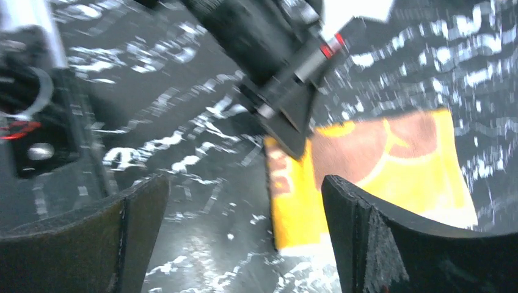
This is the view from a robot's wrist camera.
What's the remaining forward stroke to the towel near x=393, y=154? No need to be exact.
4 in
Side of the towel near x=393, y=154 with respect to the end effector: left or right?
right
